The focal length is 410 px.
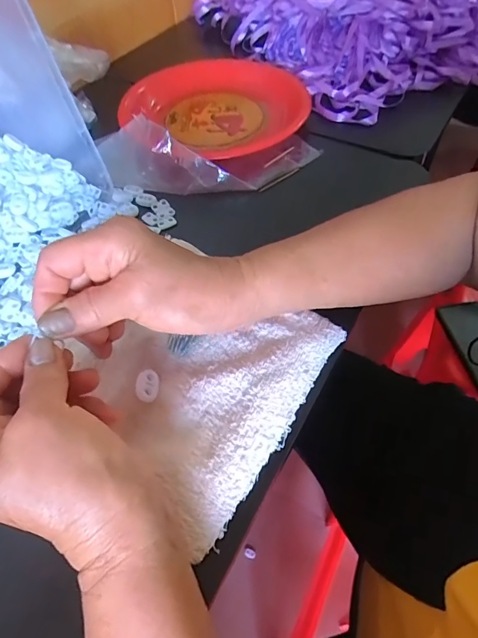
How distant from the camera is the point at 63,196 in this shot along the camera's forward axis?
0.401 metres

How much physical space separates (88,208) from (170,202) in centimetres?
8.2

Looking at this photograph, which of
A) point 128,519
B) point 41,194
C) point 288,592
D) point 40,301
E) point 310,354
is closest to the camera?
point 128,519

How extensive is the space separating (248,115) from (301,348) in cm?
35.7

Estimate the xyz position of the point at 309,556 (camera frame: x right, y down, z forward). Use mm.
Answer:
(146, 493, 862)

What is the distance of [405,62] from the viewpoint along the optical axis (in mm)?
564

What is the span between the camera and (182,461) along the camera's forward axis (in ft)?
0.827

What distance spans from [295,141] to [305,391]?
1.044 feet

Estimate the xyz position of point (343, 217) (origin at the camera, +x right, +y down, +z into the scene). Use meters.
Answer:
(0.080, -0.078, 0.314)

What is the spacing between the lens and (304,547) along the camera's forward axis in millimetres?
867

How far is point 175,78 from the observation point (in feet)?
1.844

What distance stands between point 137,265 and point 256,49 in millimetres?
563

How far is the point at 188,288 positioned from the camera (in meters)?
0.235

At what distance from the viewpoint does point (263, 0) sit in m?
0.613

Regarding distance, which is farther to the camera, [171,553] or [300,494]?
[300,494]

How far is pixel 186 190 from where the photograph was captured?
43.1cm

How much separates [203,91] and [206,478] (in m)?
0.527

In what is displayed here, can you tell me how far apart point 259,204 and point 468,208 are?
0.202 metres

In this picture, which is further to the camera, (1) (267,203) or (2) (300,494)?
(2) (300,494)

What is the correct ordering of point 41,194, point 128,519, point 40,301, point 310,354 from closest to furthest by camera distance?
point 128,519
point 40,301
point 310,354
point 41,194

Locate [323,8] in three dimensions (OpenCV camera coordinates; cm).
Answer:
(11.4, -41.9, 55.2)

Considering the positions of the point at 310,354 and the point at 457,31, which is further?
the point at 457,31

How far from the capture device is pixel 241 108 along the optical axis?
20.71 inches
